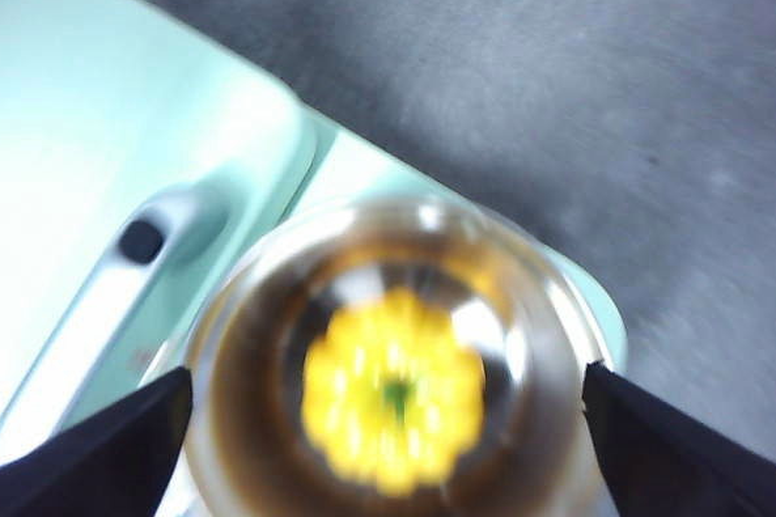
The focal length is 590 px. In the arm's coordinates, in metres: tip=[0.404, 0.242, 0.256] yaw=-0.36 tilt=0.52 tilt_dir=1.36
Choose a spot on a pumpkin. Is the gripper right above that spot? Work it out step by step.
Pumpkin: pixel (393, 392)
Where the gripper would land: (411, 357)
Offset right in the image ≈ -0.007 m
Offset up in the image ≈ -0.013 m
Image right, in the arm's axes = (cos(yaw), sin(yaw)) = (cos(-0.36), sin(-0.36)) = (0.936, -0.352)
Image up, in the arm's axes = (-sin(yaw), cos(yaw)) = (0.352, 0.936)
Move = offset right × image right + offset up × image up = -0.007 × (0.936, -0.352) + (-0.013) × (0.352, 0.936) = (-0.011, -0.010) m
Target = tip + move = (0.404, 0.242) + (-0.011, -0.010) = (0.393, 0.232) m
Distance to move = √((-0.011)² + (-0.010)²) = 0.015 m
Lined up (within 0.02 m)? 0.015 < 0.02, so yes
